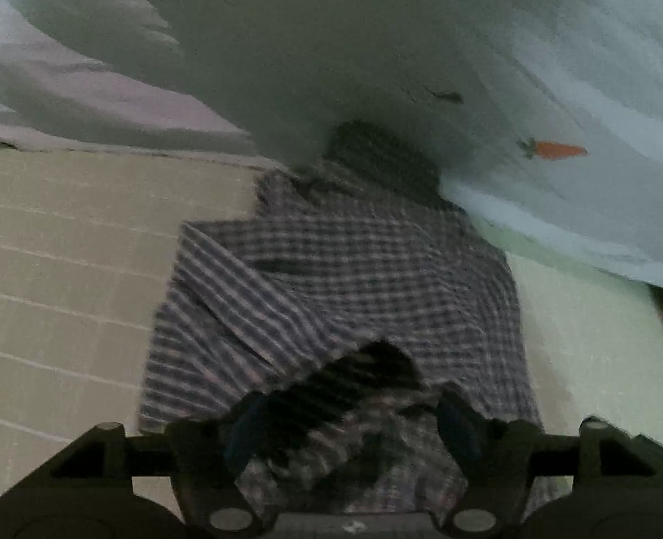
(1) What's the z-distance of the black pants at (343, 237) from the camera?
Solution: Black pants not visible.
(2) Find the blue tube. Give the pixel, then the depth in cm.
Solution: Not in the image.
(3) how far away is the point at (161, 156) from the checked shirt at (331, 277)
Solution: 22.7 cm.
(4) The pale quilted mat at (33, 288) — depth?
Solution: 24.6 cm.
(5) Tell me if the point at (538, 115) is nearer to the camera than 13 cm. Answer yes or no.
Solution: No.
